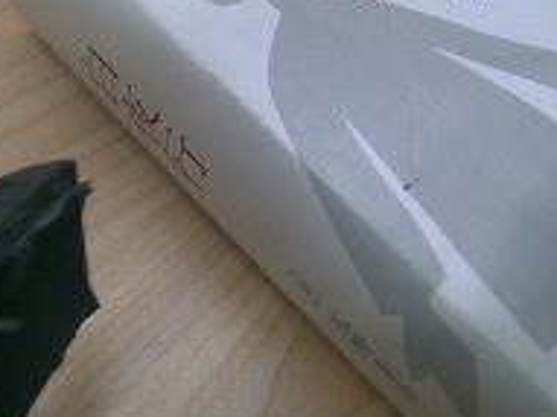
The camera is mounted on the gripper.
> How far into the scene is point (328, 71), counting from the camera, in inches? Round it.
Somewhere near 4 in.
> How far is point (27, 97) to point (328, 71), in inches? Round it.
Straight line: 3 in.
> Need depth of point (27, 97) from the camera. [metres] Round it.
0.15 m or so.
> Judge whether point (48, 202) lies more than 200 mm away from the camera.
No
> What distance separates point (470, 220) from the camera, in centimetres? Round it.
That's 10 cm.
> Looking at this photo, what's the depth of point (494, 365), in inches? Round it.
Close to 4 in.
